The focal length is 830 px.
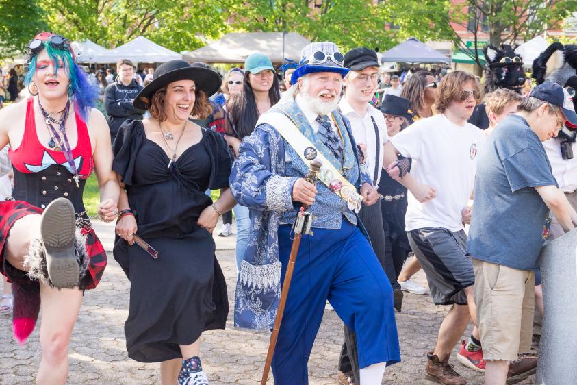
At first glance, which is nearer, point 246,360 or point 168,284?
point 168,284

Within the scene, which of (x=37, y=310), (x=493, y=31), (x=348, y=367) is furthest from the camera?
(x=493, y=31)

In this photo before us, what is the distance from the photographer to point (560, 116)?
13.9 feet

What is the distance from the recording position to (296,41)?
25115 millimetres

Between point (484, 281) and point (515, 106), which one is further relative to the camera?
point (515, 106)

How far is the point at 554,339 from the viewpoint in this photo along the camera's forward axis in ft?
13.4

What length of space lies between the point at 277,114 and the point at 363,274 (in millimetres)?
889

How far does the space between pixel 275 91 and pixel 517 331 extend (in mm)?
3081

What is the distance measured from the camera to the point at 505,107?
525cm

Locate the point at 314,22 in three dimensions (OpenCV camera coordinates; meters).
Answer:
(0.97, -6.38, 31.31)

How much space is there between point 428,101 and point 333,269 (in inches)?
152

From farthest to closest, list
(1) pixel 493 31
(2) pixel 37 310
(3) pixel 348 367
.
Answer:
(1) pixel 493 31 → (3) pixel 348 367 → (2) pixel 37 310

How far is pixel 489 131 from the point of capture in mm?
5688

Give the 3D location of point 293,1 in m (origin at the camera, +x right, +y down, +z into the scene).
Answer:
(0.17, -7.14, 31.12)

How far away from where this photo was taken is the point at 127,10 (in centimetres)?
3777

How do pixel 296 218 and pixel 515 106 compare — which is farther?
pixel 515 106

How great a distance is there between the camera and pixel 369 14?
31.7 m

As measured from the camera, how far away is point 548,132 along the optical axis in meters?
4.17

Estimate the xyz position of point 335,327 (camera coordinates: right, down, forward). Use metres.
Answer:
(0.37, 1.05, 6.44)

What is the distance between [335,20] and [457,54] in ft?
46.3

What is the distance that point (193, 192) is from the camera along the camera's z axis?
163 inches

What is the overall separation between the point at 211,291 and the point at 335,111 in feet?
3.70

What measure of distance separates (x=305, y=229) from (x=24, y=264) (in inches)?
50.8
